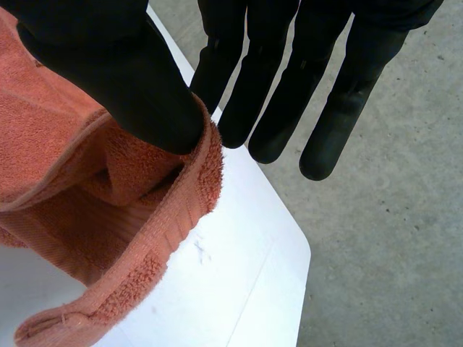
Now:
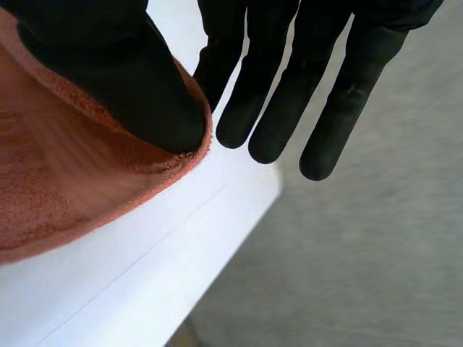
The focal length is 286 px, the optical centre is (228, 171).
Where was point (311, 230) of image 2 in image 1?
[358, 284]
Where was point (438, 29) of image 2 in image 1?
[416, 54]
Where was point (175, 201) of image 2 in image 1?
[220, 306]
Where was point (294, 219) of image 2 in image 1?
[335, 277]
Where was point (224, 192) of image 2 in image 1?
[264, 274]
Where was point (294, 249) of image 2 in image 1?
[346, 312]
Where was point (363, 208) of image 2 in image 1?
[407, 245]
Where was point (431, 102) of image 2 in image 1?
[437, 120]
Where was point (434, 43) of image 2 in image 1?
[417, 67]
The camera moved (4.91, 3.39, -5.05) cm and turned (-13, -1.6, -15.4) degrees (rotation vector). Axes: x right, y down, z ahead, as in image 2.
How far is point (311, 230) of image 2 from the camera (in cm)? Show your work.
In image 1: (358, 284)
Lens distortion: small
Corrected for the turn = (358, 284) rotated by (13, 1.6, 15.4) degrees = (334, 244)
Shift in x = 334 - 311 = 23 px
Pixels from centre = 334 - 228 = 106 px
Depth = (focal length × move right - pixels from centre × move ahead) / shift = (286 × 4.91 - 106 × (-5.05)) / 23 = (1404.26 - (-535.3)) / 23 = 1939.56 / 23 = 84.3 cm
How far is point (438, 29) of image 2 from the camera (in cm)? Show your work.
In image 1: (416, 54)
Lens distortion: small
Corrected for the turn = (416, 54) rotated by (13, 1.6, 15.4) degrees = (486, 33)
Shift in x = 486 - 438 = 48 px
Pixels from centre = 486 - 228 = 258 px
Depth = (focal length × move right - pixels from centre × move ahead) / shift = (286 × 4.91 - 258 × (-5.05)) / 48 = (1404.26 - (-1302.9)) / 48 = 2707.16 / 48 = 56.4 cm
